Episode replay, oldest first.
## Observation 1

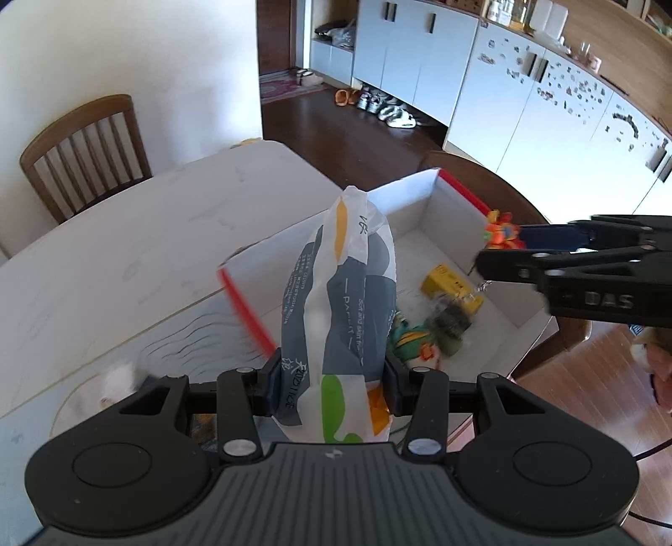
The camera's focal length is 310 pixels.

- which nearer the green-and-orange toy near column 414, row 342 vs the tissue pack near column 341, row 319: the tissue pack
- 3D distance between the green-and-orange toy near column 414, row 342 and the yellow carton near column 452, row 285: 109 mm
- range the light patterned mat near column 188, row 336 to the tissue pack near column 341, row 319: 279 mm
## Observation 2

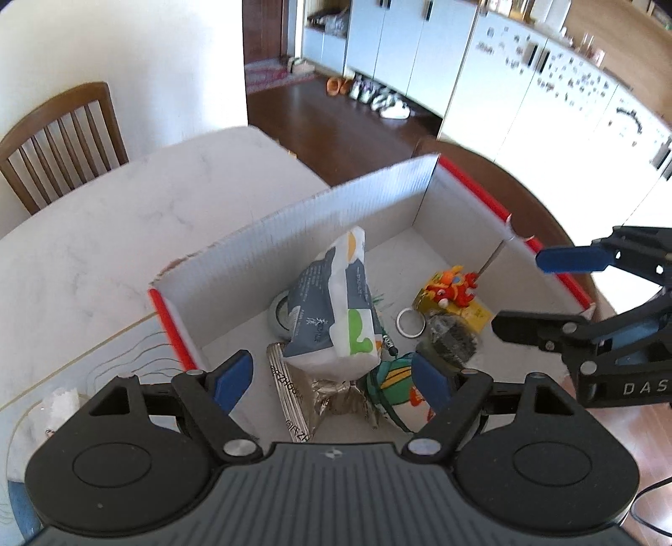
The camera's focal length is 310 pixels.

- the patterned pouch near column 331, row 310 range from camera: 207 mm
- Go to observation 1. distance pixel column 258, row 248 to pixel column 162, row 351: 171 mm
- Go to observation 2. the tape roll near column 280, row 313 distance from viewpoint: 278 mm
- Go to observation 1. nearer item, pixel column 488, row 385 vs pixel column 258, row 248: pixel column 488, row 385
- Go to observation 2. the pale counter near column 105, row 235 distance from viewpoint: 323 mm
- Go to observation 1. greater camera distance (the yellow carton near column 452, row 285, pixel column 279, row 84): pixel column 279, row 84
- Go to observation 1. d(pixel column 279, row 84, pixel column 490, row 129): 1842 mm
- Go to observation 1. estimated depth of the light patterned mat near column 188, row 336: 324 mm
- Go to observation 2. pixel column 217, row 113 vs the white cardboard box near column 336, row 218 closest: the white cardboard box near column 336, row 218
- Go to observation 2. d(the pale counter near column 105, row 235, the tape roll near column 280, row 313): 263 mm
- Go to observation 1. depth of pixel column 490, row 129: 1536 mm
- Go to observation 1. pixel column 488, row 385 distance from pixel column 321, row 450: 57 mm
